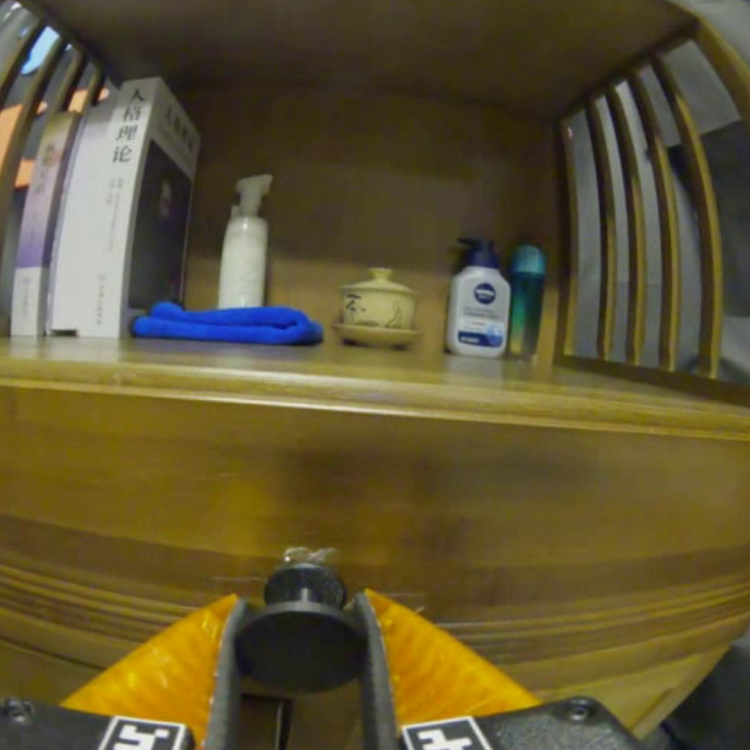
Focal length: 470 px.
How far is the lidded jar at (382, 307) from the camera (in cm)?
43.2
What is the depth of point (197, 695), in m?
0.084
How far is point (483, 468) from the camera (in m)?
0.141
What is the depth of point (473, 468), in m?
0.141
